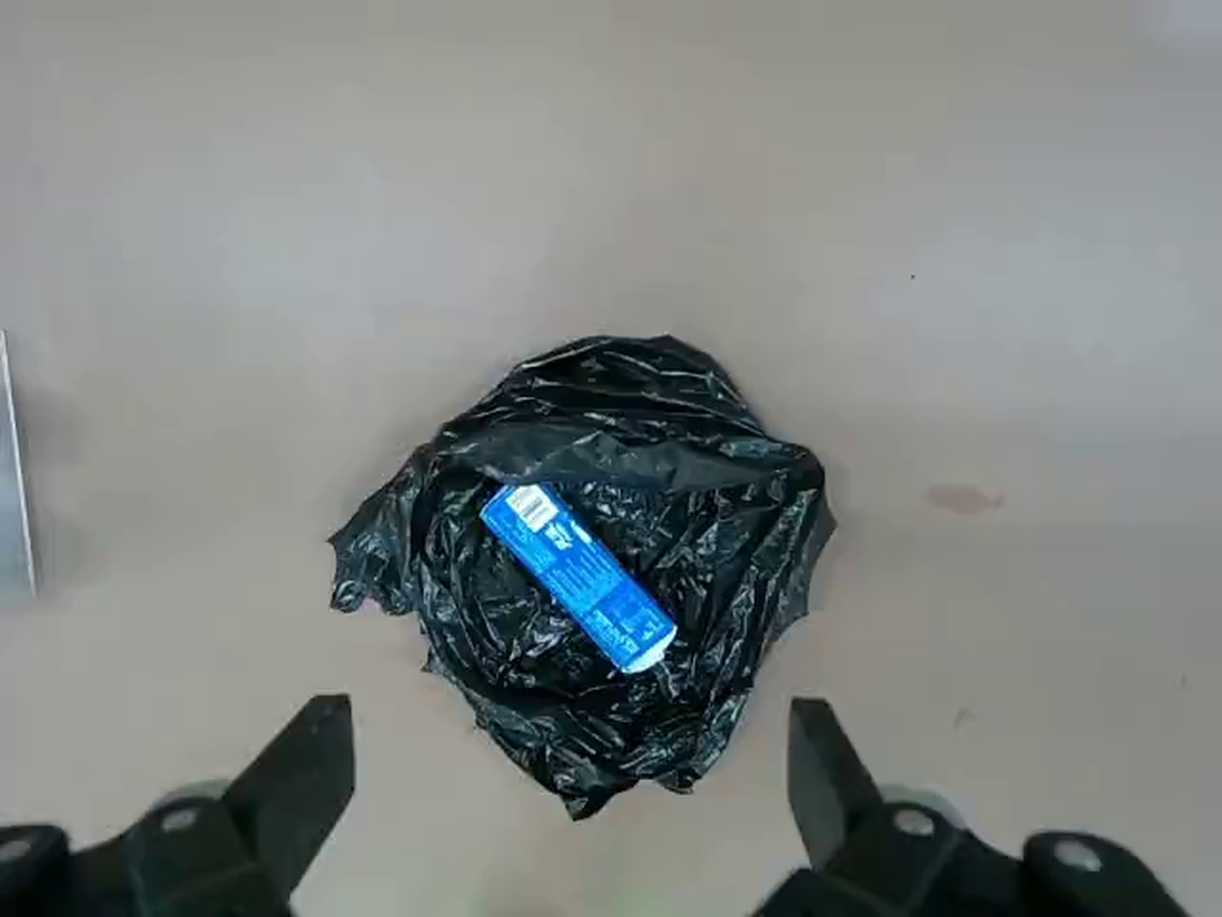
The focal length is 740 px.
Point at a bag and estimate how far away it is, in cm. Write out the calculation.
Location: (707, 514)
Edge pixels: (472, 708), (743, 400)
Size in pixels = √((743 − 472)² + (708 − 400)²) = 410 px
Physical size ≈ 33.4 cm
Depth = focal length × physical size ÷ size in pixels = 740 × 33.4 ÷ 410 = 60.3 cm
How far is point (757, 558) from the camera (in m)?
0.625
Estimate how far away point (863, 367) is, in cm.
62.1
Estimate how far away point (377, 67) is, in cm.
56.9
